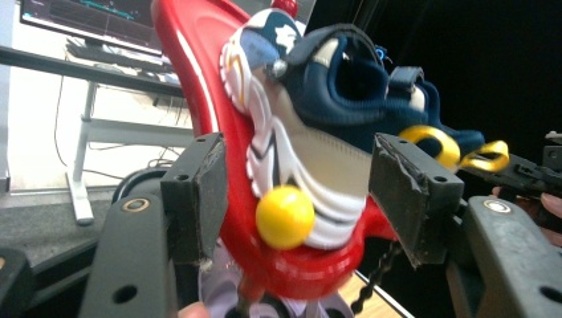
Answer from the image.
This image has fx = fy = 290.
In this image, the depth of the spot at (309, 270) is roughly 0.164 meters.
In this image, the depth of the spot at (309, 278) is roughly 0.163 meters.
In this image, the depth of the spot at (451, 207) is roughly 0.077 meters.
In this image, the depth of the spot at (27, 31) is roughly 1.129 meters.
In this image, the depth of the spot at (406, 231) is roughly 0.087 meters.
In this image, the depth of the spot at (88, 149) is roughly 1.891 meters.
